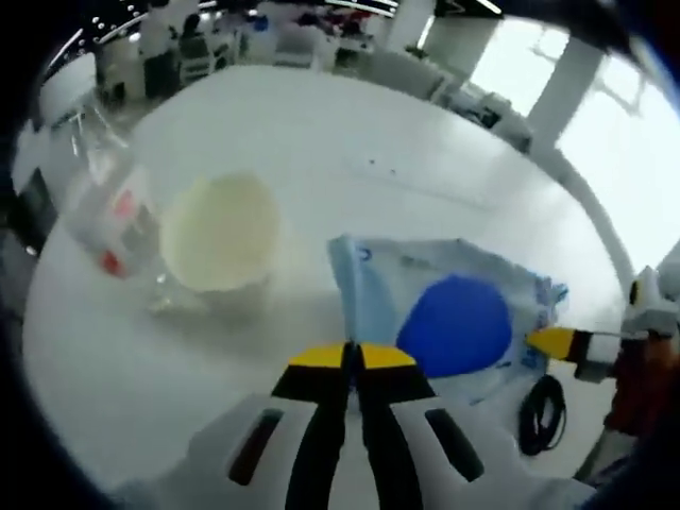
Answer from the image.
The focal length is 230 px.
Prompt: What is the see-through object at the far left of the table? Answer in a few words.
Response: A clear plastic bottle

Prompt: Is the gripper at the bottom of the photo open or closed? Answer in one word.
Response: Closed

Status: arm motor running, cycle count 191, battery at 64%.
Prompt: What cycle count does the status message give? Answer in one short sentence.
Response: The cycle count is 191.

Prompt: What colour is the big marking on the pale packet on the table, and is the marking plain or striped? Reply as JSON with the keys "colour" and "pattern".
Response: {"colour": "blue", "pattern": "plain"}

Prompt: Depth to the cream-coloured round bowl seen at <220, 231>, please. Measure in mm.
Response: 98 mm

